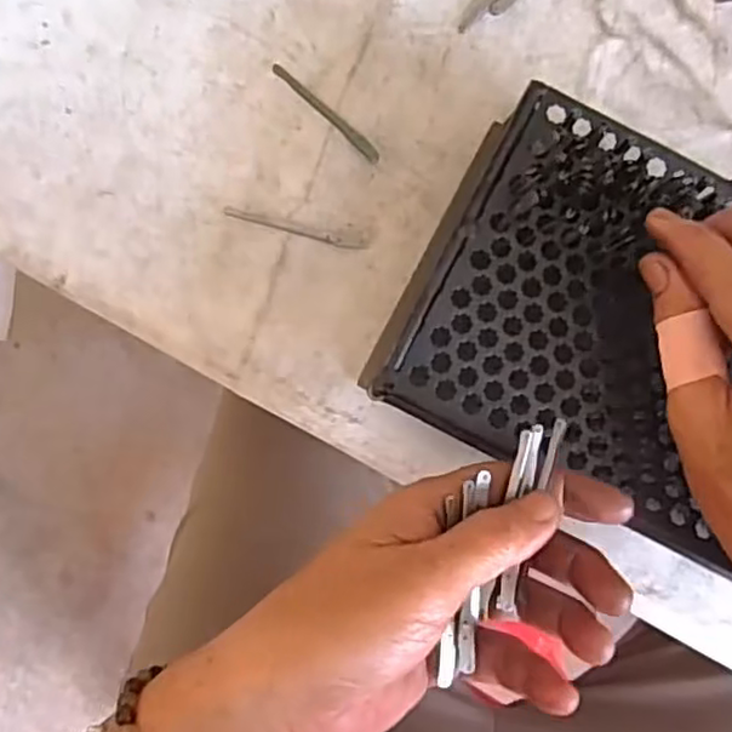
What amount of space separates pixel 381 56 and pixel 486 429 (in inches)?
7.57

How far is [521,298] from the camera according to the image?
0.309 meters

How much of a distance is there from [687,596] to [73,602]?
785 millimetres

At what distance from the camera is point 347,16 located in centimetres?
37.5

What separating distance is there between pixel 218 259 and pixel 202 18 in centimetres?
12.0

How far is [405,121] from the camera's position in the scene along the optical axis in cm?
37.5

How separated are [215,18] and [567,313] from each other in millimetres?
222

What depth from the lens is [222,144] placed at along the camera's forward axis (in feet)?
1.212

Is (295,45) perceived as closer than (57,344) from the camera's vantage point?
Yes

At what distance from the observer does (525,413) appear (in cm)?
30.6

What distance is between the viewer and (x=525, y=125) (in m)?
0.317

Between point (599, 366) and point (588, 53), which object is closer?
point (599, 366)

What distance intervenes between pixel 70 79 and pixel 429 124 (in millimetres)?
172

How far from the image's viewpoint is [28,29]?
1.201ft

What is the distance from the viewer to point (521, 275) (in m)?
0.310

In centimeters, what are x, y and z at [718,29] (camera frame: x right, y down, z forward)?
(17.8, -17.0, 39.4)

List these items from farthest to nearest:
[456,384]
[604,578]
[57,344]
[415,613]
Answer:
[57,344], [456,384], [604,578], [415,613]

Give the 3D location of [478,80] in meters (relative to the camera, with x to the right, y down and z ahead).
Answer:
(0.055, -0.140, 0.382)

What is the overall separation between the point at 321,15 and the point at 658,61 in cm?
17.0

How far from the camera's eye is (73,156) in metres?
0.364

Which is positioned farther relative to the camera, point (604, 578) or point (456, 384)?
point (456, 384)

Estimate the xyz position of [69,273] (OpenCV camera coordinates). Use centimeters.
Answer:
(-13.7, -4.3, 35.8)

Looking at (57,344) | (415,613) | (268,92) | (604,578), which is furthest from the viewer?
(57,344)
